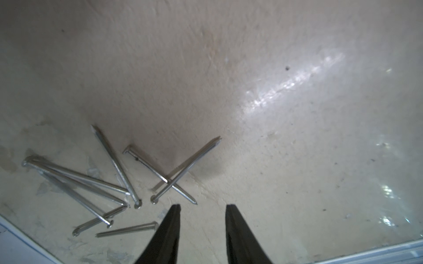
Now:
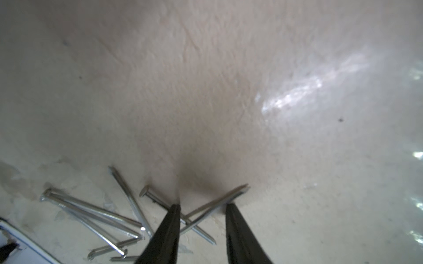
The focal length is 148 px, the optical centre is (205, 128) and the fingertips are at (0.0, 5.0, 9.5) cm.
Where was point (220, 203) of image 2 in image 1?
[197, 158]
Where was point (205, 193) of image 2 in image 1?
[183, 149]
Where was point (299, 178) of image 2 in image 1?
[261, 127]
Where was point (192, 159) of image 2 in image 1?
[169, 113]
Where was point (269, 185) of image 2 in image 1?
[238, 136]
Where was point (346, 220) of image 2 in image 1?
[303, 167]
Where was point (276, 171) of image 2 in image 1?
[242, 121]
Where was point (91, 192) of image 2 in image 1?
[75, 156]
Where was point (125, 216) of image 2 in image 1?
[109, 182]
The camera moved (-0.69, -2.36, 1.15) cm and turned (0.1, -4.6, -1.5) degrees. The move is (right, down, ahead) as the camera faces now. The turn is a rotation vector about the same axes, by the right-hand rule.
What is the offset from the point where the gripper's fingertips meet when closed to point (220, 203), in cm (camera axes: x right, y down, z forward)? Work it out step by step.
In image 1: (197, 158)
Lens distortion: small
With the camera's turn undone = (197, 158) rotated by (-0.1, 4.6, 1.5) degrees = (208, 158)
Disparity in y = 158 − 203 = -45 px
Pixels from centre = 158 − 128 = 30 px
Depth = (focal length × move down − pixels from centre × move ahead) ÷ disparity = (148 × (-2.36) − 30 × 1.15) ÷ (-45) = (-349.28 − 34.5) ÷ (-45) = -383.78 ÷ (-45) = 8.5 cm
Right of the camera ≈ 0.8 cm
Down from the camera ≈ 4.1 cm
Offset = (right, down, depth) − fingertips = (0.8, 4.1, 8.5) − (0.0, 5.0, 9.5) = (0.8, -0.9, -1.0) cm
Between the fingers? maybe
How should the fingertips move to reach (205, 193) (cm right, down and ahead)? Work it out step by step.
In image 1: (183, 149)
Lens distortion: small
With the camera's turn undone = (183, 149) rotated by (-0.1, 4.6, 1.5) degrees = (194, 149)
Disparity in y = 149 − 193 = -44 px
Pixels from centre = 149 − 128 = 21 px
Depth = (focal length × move down − pixels from centre × move ahead) ÷ disparity = (148 × (-2.36) − 21 × 1.15) ÷ (-44) = (-349.28 − 24.15) ÷ (-44) = -373.43 ÷ (-44) = 8.5 cm
Right of the camera ≈ 0.0 cm
Down from the camera ≈ 3.5 cm
Offset = (right, down, depth) − fingertips = (0.0, 3.5, 8.5) − (0.0, 5.0, 9.5) = (0.0, -1.5, -1.0) cm
Between the fingers? no
